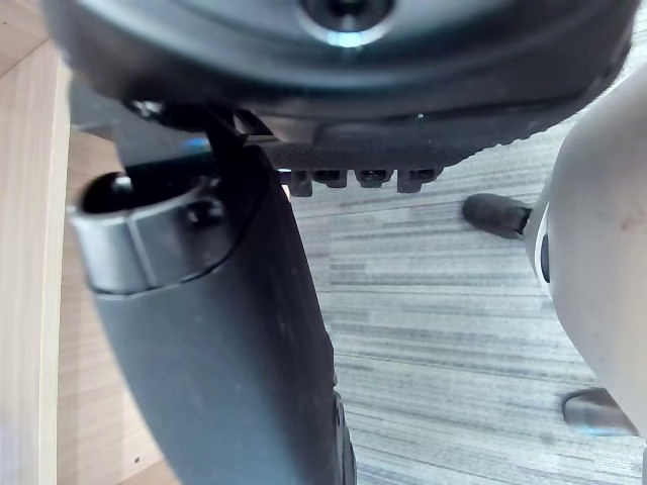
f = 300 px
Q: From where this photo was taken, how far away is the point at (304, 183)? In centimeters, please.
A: It's about 12.0 cm away.
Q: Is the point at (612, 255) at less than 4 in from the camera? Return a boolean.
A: False
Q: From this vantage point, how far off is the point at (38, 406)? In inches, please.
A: It's about 13.9 in away.
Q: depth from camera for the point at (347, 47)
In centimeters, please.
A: 3.9 cm.
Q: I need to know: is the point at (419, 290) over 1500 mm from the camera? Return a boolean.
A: False
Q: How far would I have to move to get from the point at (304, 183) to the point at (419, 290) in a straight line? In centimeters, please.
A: I'd say 51.6 cm.
